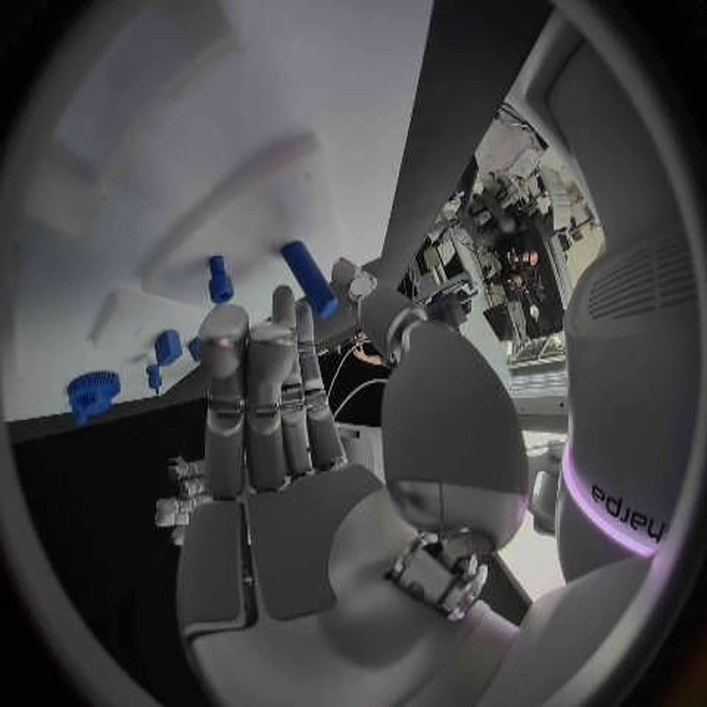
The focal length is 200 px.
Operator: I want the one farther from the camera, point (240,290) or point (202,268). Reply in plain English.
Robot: That's point (240,290).
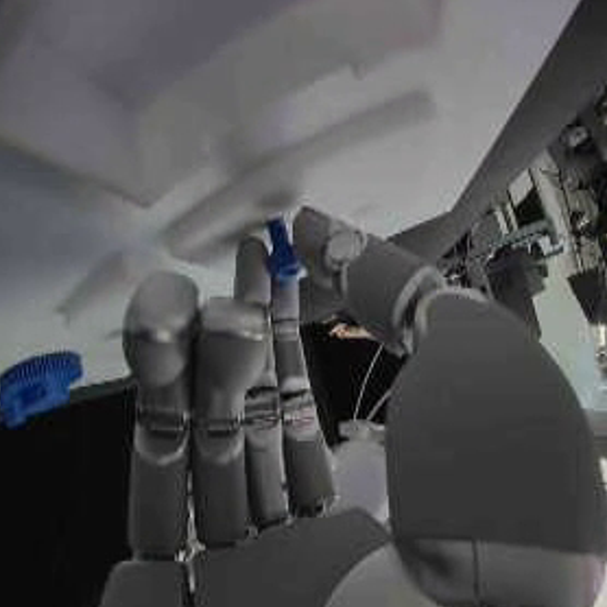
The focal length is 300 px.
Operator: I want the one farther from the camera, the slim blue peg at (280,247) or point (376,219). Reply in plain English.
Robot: That's point (376,219).
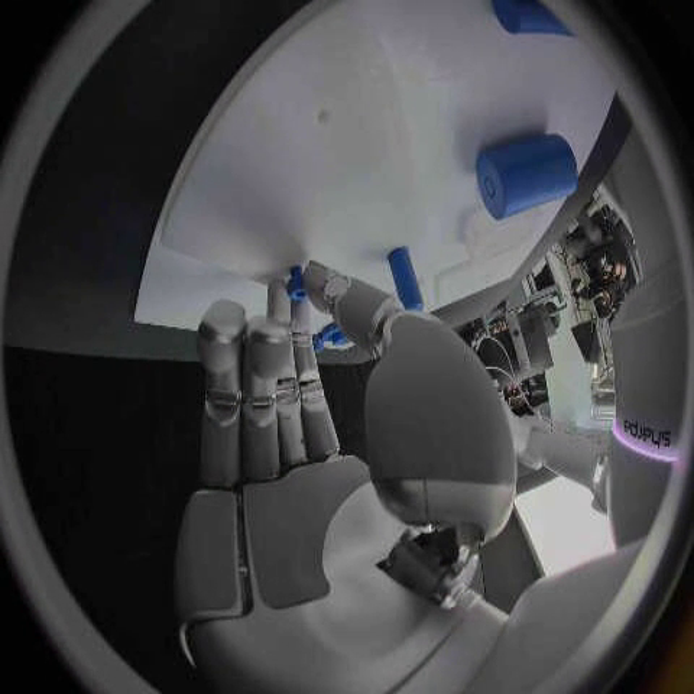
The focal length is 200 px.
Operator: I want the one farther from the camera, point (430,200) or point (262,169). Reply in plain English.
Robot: That's point (430,200).
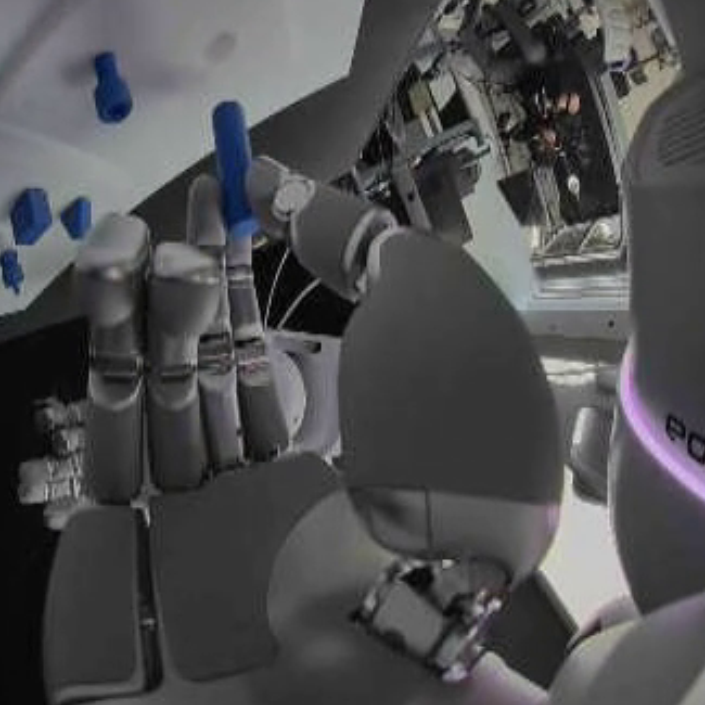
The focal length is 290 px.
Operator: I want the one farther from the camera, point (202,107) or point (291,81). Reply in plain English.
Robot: That's point (291,81).
